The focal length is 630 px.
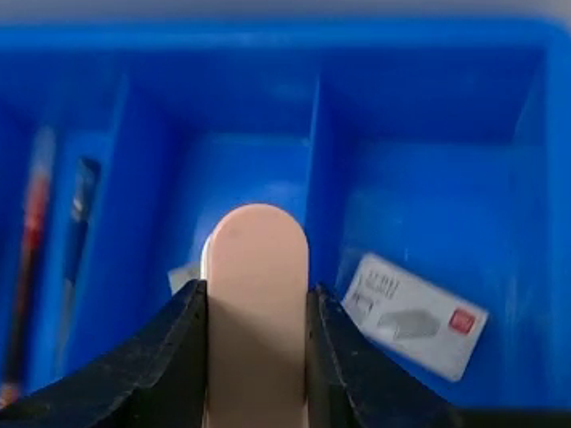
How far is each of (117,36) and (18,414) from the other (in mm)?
197

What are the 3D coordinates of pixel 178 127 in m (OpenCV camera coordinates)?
(-0.052, -0.042, 0.308)

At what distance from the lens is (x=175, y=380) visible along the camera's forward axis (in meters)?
0.097

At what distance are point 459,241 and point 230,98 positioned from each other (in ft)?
0.387

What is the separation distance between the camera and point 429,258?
0.901 feet

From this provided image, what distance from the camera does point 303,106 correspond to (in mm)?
275

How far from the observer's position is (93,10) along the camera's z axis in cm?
26.3

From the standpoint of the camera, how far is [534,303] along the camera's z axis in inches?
8.35

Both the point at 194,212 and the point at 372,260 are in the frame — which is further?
the point at 194,212

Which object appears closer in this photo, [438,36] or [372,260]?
[438,36]

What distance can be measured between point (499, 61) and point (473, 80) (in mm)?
15

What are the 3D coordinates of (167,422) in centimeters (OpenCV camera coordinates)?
(-1.7, 3.0, 9.0)

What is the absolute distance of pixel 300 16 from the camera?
0.245m

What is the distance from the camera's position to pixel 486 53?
0.225 m

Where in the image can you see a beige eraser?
(255, 369)

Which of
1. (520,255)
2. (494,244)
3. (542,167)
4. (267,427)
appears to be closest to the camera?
(267,427)

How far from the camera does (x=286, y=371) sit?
12.9 cm

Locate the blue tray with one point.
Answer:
(568,241)

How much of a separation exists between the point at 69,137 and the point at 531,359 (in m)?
0.243
